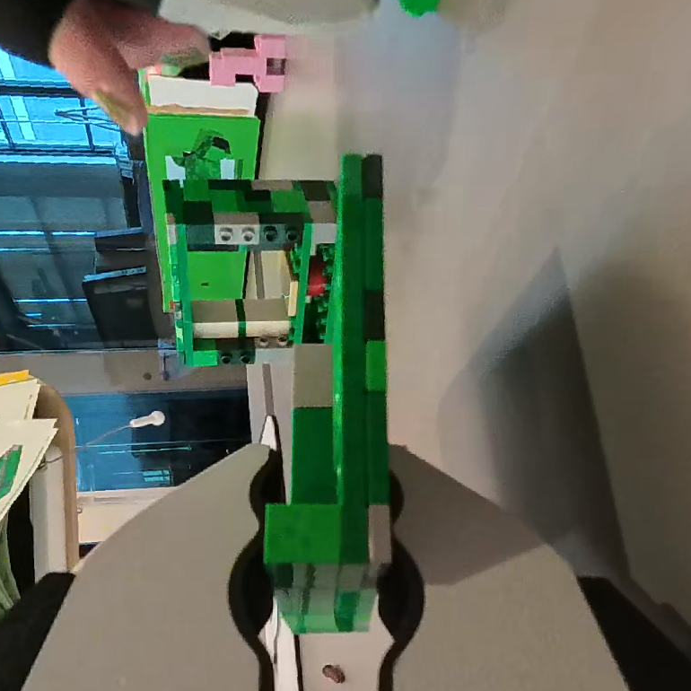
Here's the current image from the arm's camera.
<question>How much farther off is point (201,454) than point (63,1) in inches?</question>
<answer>159.2 inches</answer>
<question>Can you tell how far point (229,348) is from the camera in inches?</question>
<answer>12.1 inches</answer>
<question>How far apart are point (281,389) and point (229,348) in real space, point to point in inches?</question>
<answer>7.0 inches</answer>
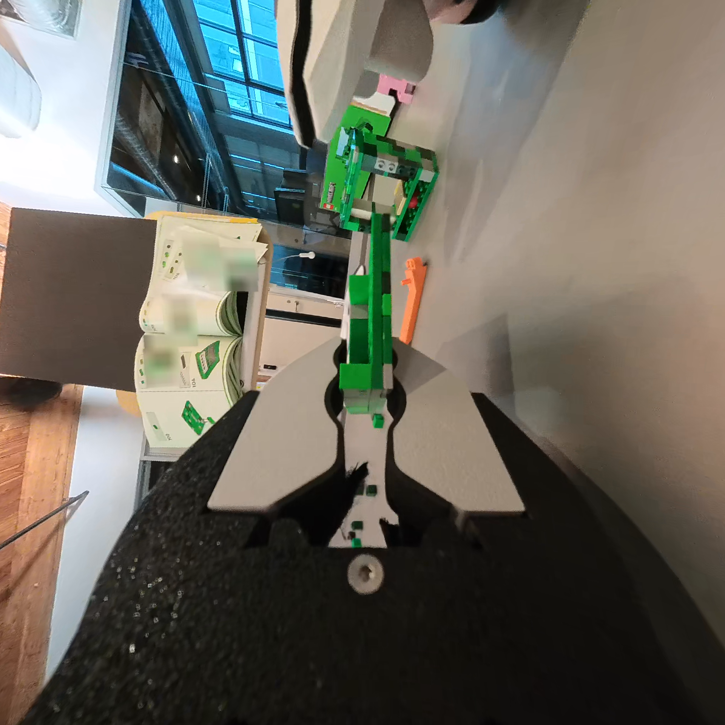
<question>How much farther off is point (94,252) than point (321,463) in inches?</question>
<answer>17.2 inches</answer>
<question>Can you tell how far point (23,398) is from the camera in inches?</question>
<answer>118.5 inches</answer>
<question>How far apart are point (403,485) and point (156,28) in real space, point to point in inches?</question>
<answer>205.3 inches</answer>
